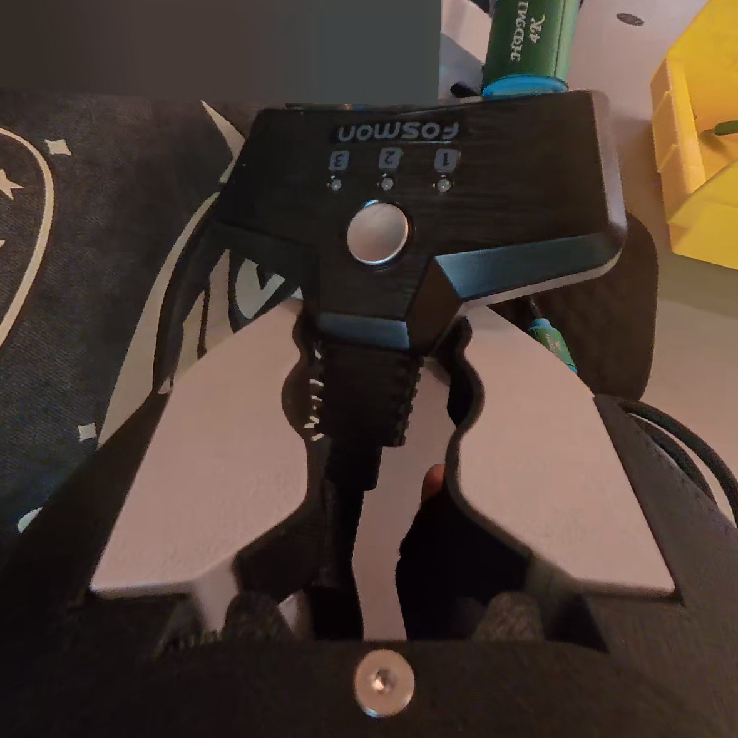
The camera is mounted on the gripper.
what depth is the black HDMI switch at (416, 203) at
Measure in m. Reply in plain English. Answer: Measured from the camera, the black HDMI switch at (416, 203) is 0.107m away.
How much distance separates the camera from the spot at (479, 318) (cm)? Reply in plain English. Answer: The z-distance from the camera to the spot at (479, 318) is 11.5cm.
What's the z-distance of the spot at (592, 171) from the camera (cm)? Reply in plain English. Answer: The spot at (592, 171) appears at a camera distance of 9.7cm.
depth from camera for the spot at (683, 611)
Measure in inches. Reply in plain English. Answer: The estimated depth of the spot at (683, 611) from the camera is 2.4in.
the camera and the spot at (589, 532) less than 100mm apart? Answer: yes
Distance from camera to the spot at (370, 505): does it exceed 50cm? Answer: no
